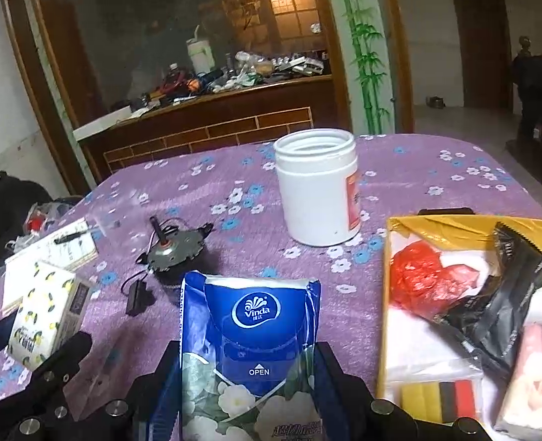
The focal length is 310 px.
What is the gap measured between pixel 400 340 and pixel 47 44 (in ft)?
5.627

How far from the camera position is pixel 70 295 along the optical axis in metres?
0.153

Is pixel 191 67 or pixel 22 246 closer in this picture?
pixel 22 246

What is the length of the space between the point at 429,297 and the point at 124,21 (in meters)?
1.588

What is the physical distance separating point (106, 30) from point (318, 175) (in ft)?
4.994

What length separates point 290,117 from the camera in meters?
1.114

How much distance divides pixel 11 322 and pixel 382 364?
9.49 inches

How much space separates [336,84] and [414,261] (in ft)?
3.248

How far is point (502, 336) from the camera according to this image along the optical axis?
0.482 ft

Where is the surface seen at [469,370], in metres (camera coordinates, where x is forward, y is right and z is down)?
(0.150, 0.130, 0.088)

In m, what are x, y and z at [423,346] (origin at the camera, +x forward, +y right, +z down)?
(0.186, 0.110, 0.084)

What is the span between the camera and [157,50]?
1207mm

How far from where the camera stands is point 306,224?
0.313m

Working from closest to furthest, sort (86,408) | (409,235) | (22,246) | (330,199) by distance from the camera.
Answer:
(86,408)
(409,235)
(330,199)
(22,246)

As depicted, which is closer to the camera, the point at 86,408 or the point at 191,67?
the point at 86,408

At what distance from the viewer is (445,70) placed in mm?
3493

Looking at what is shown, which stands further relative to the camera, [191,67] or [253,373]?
[191,67]

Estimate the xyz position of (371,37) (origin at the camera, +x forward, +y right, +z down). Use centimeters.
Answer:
(103.0, 40.7, -74.4)

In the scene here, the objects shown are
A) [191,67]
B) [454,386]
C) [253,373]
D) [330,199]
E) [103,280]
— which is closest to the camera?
[253,373]

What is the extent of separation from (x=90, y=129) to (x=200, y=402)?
1.466 metres

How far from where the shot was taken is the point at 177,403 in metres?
0.088

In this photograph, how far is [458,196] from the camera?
359mm

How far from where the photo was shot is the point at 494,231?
22.1 centimetres
